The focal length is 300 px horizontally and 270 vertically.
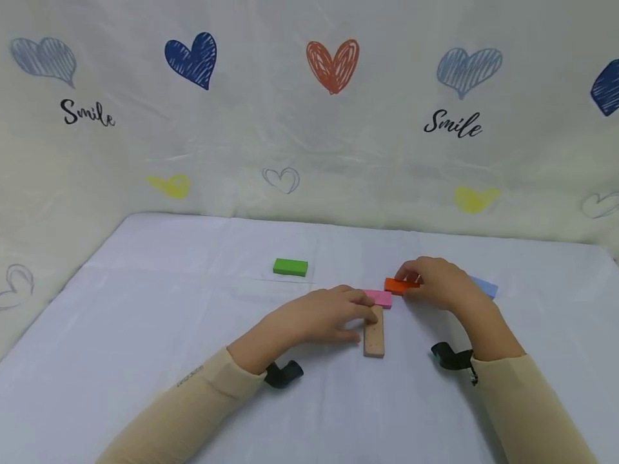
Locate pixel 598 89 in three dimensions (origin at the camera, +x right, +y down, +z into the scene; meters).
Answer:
(0.389, -0.213, 0.388)

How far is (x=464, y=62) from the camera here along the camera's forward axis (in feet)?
1.332

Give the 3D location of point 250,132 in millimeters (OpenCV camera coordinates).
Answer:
(-107, -200, 557)

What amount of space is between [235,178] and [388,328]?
0.440 meters

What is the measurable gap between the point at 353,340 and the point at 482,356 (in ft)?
0.524

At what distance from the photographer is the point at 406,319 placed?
19.08 inches

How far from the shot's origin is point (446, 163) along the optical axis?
1.683 feet

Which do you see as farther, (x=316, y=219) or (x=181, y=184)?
(x=316, y=219)

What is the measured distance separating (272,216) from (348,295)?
13.46 inches

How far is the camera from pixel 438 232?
0.634 metres

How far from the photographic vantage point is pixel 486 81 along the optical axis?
0.415 meters

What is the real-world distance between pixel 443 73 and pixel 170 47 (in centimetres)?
40.1

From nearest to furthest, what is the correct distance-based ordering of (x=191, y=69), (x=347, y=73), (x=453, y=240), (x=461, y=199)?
(x=347, y=73) < (x=191, y=69) < (x=461, y=199) < (x=453, y=240)

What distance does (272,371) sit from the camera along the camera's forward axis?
0.397 m

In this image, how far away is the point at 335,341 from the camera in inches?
15.30

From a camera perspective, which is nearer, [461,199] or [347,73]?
[347,73]

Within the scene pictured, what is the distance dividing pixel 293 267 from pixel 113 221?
0.423 m

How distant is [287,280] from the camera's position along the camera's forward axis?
1.831ft

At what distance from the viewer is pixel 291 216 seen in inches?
27.68

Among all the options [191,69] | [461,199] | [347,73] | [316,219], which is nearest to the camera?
[347,73]

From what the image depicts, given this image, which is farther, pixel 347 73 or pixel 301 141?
pixel 301 141

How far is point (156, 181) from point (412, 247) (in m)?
0.530

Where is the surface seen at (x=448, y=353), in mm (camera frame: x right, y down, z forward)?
(192, 187, 410)
